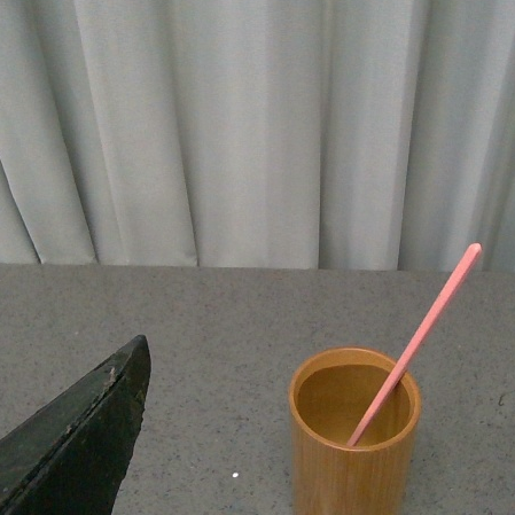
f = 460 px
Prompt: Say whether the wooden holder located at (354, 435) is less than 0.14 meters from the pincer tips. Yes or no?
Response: no

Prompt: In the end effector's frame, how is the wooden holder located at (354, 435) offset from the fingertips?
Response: right 0.035 meters, down 0.199 meters, forward 0.129 meters

